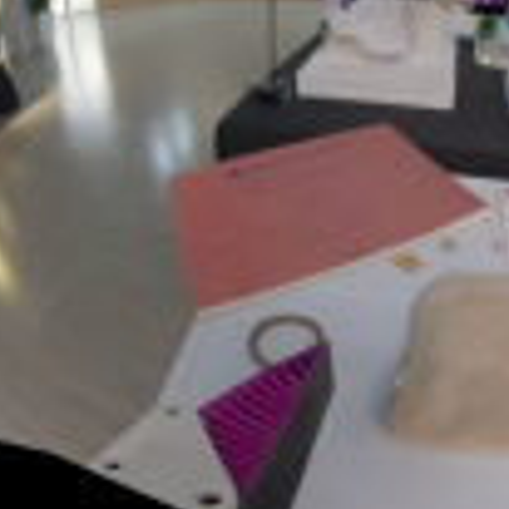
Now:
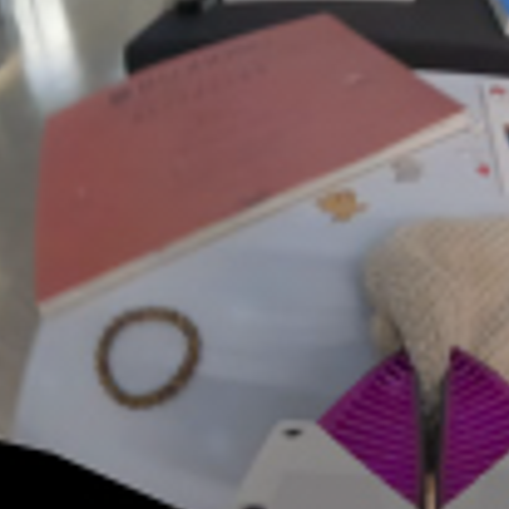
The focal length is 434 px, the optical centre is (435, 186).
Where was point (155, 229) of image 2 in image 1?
[287, 269]
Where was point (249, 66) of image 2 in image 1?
[336, 163]
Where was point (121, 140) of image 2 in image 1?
[246, 207]
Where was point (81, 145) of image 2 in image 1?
[210, 205]
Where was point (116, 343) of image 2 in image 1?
[262, 336]
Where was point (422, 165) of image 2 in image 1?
[458, 242]
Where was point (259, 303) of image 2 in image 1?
[360, 316]
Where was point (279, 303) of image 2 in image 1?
[372, 317]
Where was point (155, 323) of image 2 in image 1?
[291, 325]
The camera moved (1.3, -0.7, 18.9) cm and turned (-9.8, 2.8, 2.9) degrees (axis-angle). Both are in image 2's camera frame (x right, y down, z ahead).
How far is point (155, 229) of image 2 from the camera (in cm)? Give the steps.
Match in image 1: (287, 269)
Lens distortion: too large to triangulate
Depth by eye: about 24.5 cm
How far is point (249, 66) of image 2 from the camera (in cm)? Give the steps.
Match in image 1: (336, 163)
Lens distortion: too large to triangulate
Depth by eye: about 39.8 cm
